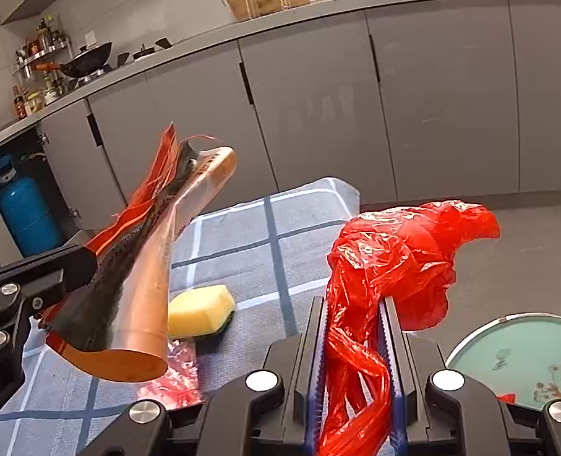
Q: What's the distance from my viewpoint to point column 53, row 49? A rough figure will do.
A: 1.92 m
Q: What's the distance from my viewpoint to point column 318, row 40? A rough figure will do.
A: 1.05 m
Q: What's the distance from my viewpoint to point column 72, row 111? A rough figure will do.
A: 1.53 m
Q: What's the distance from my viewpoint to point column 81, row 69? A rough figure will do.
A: 1.63 m
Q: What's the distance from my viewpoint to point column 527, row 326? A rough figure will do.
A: 0.35 m
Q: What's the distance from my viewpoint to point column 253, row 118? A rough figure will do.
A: 1.27 m
